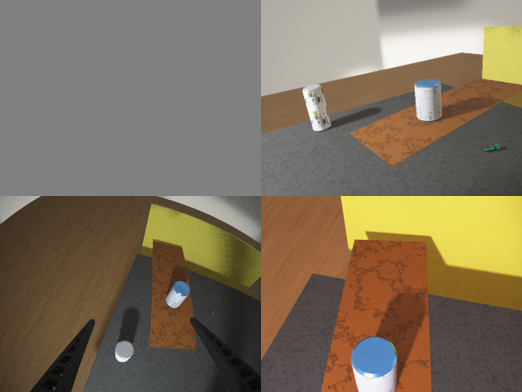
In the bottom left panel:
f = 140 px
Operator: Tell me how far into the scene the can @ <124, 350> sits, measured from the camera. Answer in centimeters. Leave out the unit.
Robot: 37
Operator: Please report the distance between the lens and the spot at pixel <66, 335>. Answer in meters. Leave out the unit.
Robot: 1.33
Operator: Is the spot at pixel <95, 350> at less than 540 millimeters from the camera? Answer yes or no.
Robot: no
